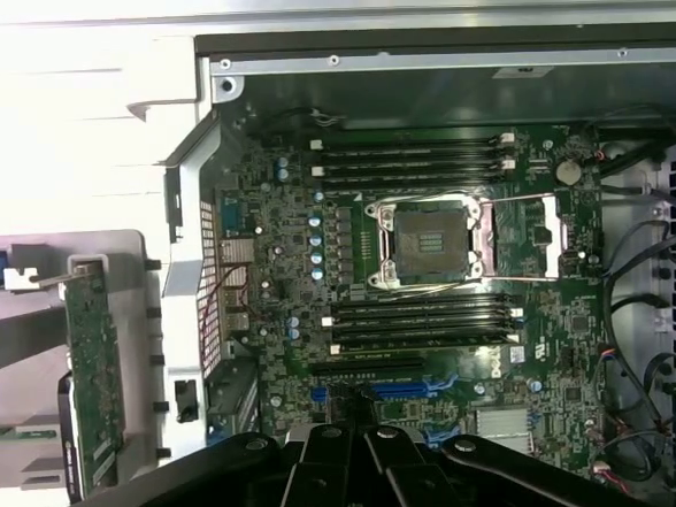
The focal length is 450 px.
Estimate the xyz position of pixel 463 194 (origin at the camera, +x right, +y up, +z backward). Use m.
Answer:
(0.099, 0.046, -0.360)

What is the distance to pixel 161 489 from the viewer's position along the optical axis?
0.081 m

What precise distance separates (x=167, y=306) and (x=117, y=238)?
7.58 inches

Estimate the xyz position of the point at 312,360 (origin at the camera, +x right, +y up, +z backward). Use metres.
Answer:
(-0.021, -0.085, -0.360)

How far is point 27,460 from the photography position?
0.362 meters

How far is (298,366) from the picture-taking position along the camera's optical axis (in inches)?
14.14

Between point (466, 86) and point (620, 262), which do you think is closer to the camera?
point (466, 86)

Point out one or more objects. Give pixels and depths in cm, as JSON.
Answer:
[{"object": "gpu", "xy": [93, 368], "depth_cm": 31.1}, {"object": "motherboard", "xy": [423, 276], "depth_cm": 36.0}]

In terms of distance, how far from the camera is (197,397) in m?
0.208

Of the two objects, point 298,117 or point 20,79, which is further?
point 20,79

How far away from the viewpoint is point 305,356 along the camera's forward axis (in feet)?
1.178

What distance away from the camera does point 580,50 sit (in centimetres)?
21.5

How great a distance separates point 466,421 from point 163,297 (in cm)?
27.0

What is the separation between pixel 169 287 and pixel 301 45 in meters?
0.128

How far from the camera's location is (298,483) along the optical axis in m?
0.081

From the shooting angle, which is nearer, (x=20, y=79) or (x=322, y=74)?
(x=322, y=74)

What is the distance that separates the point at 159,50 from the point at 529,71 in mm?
193

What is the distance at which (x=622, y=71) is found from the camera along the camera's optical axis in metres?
0.250
